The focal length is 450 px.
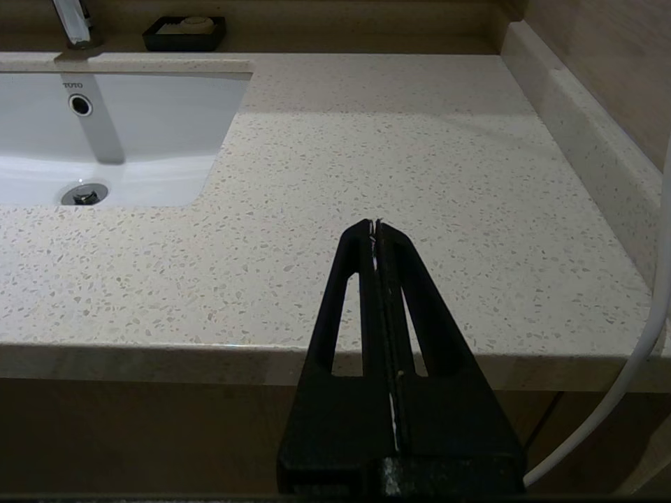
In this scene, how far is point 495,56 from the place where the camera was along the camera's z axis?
1.740 ft

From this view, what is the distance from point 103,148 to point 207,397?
470 mm

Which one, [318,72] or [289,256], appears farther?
[318,72]

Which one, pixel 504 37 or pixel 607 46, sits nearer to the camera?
pixel 607 46

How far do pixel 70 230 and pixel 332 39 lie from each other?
41.8cm

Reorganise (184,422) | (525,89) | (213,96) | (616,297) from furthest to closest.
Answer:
(213,96) > (525,89) > (184,422) > (616,297)

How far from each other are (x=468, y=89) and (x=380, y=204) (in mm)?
221

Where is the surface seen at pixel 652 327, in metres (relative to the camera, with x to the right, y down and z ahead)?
(0.161, 0.038, 0.223)

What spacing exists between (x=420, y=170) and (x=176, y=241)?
0.189 meters

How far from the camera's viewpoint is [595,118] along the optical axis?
325 mm

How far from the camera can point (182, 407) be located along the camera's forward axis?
11.62 inches

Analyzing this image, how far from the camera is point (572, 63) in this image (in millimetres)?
386

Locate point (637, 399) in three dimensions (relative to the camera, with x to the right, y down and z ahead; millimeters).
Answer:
(189, 92, 276)

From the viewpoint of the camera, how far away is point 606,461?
12.29 inches

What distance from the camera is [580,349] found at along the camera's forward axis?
9.11 inches

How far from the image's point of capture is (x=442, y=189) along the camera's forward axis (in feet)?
1.094

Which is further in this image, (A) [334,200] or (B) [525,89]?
(B) [525,89]

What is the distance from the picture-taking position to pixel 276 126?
1.370 ft

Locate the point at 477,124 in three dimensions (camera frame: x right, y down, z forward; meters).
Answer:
(0.128, -0.116, 0.406)

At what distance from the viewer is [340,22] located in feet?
1.950

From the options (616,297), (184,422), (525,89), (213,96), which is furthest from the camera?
(213,96)

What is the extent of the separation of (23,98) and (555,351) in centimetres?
67.5

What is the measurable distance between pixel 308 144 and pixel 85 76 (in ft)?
1.178
